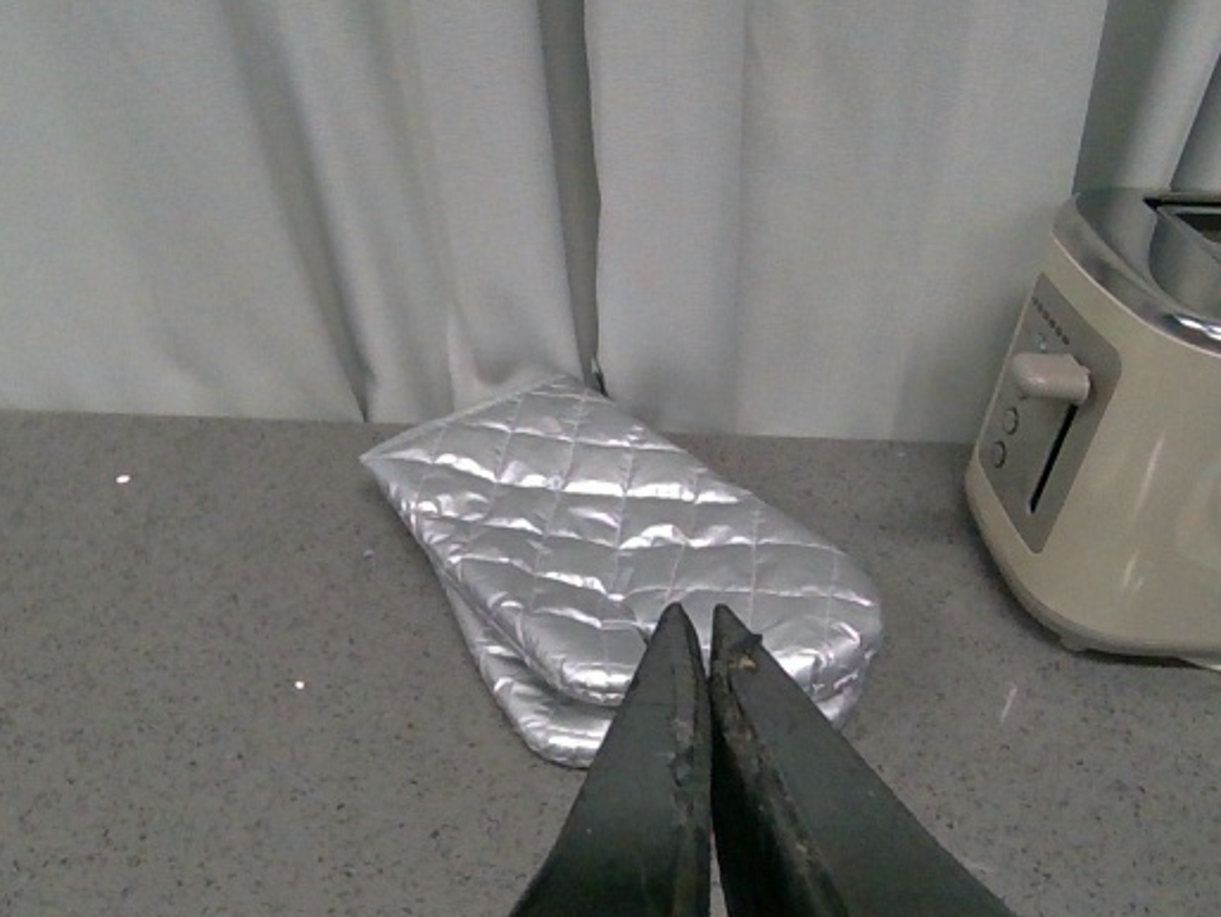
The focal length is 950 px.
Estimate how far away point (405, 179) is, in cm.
53.6
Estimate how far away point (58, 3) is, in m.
0.471
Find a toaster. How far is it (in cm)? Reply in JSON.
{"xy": [1160, 473], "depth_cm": 39.3}
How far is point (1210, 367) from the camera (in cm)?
36.0
